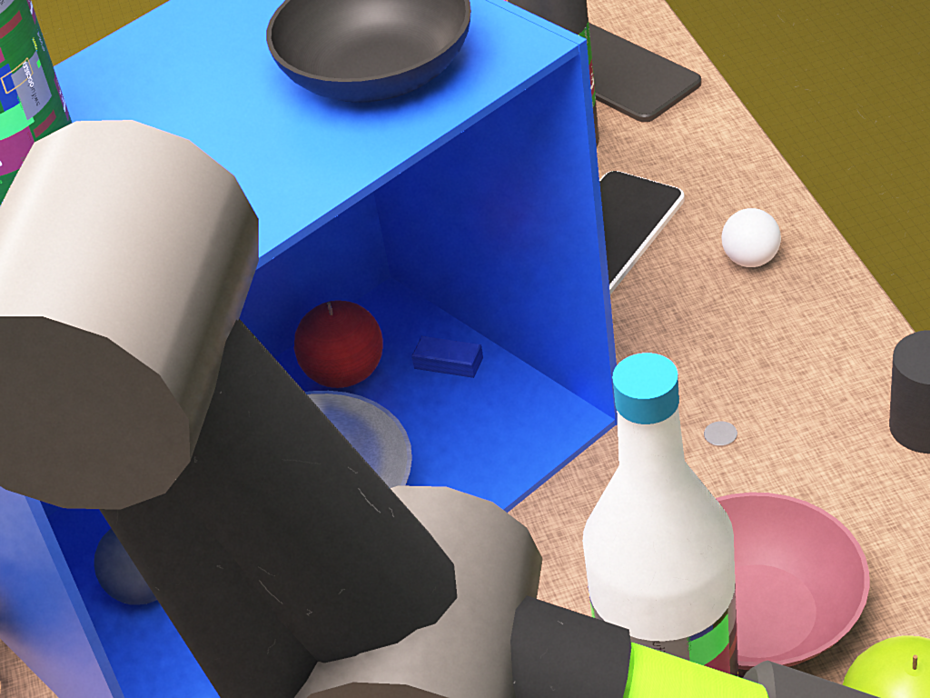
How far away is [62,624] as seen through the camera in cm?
98.2

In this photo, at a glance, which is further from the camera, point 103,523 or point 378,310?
point 378,310

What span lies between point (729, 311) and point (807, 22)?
1610mm

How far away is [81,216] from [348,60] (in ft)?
1.742

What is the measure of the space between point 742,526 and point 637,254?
288 mm

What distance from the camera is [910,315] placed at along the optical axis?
7.537ft

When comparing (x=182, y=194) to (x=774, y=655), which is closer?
(x=182, y=194)

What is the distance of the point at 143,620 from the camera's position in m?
1.147

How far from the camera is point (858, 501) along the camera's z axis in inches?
45.35

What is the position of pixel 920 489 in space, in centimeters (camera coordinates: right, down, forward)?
(29.2, 9.0, 115.3)

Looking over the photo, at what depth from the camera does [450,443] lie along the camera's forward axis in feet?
4.020

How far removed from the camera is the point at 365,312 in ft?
4.134

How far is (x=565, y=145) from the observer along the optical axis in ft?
3.548

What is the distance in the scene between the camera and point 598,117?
58.28 inches

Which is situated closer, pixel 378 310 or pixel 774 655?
pixel 774 655

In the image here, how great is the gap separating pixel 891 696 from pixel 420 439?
393mm

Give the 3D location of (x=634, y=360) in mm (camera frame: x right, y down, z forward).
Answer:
(79, 5, 840)
